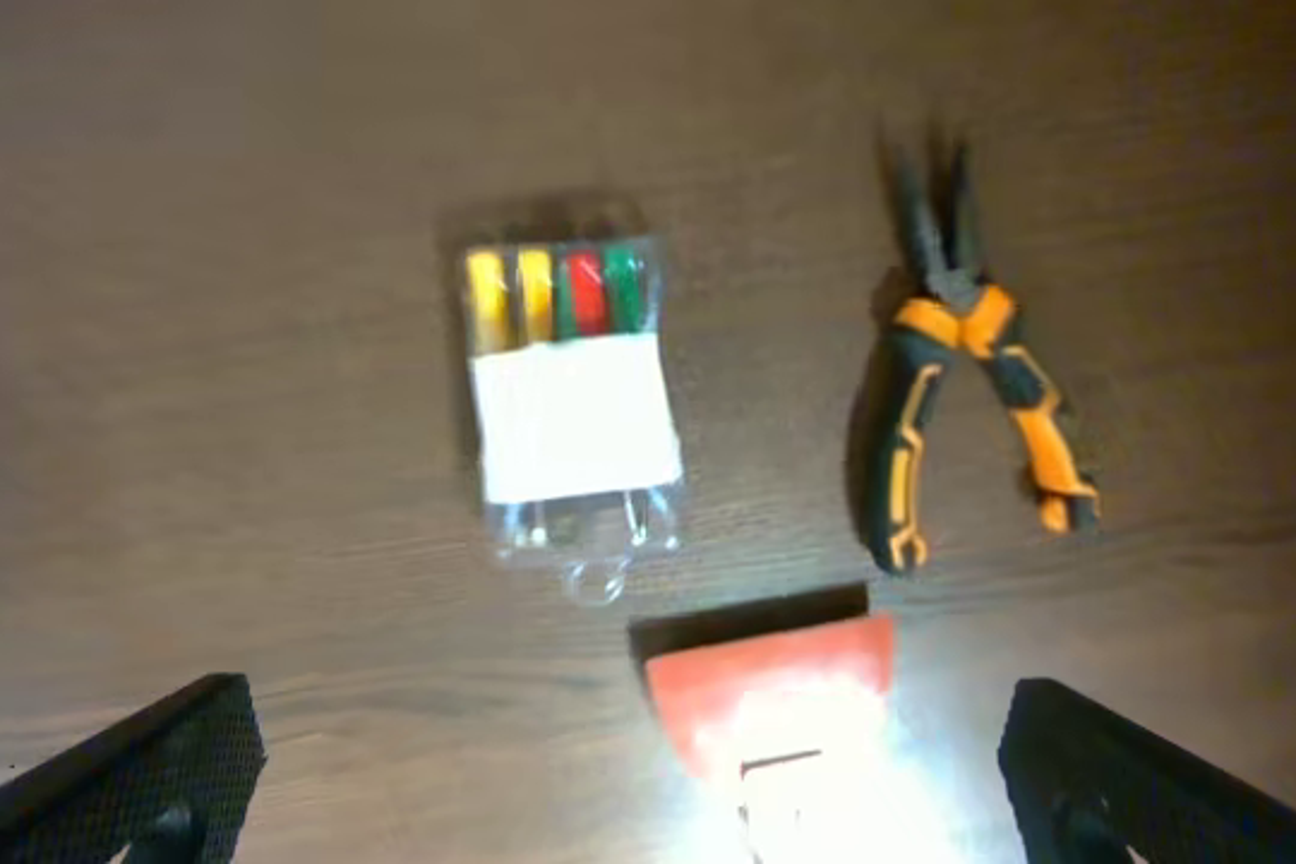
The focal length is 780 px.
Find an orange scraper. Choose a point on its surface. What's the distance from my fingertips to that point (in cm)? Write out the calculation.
Where the fingertips would meet: pixel (620, 715), depth ≈ 9.5 cm
Orange scraper: pixel (769, 697), depth ≈ 30.2 cm
Forward = object depth - fingertip depth = 30.2 - 9.5 = 20.7 cm
Right of the fingertips ≈ 5.7 cm
Down from the fingertips ≈ 6.9 cm
Total distance = √(forward² + right² + down²) = √(20.7² + 5.7² + 6.9²) = 22.6 cm
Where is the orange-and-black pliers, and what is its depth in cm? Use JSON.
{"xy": [956, 315], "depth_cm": 28.4}
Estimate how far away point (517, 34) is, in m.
0.269
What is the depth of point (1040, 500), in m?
0.318
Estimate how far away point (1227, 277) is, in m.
0.313
